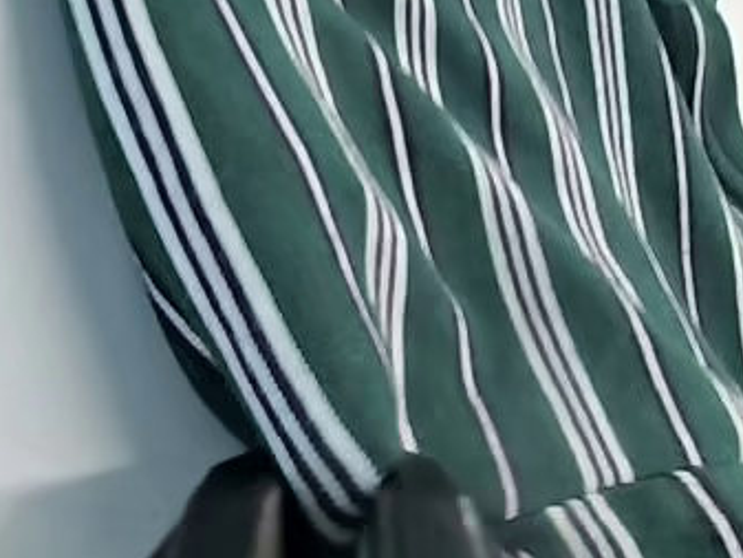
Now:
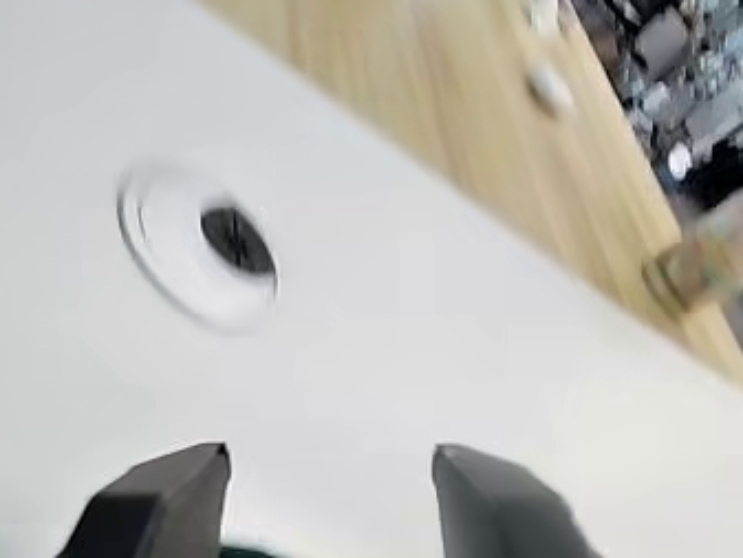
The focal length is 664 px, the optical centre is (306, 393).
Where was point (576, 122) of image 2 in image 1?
out of view
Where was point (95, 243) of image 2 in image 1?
out of view
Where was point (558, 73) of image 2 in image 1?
out of view
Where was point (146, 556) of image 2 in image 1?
on the gripper
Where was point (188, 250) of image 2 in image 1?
out of view
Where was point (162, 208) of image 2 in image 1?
out of view
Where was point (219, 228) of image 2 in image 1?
out of view
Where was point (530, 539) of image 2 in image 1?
on the gripper
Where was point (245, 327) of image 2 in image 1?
out of view
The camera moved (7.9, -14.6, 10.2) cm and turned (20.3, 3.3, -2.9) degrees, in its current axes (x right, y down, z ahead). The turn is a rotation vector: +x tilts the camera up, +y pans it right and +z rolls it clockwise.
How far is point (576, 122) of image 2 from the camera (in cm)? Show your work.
Same point in image 1: out of view, so can't triangulate
Estimated depth: about 68.7 cm
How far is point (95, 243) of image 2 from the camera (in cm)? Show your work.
Same point in image 1: out of view, so can't triangulate
Estimated depth: about 18.9 cm
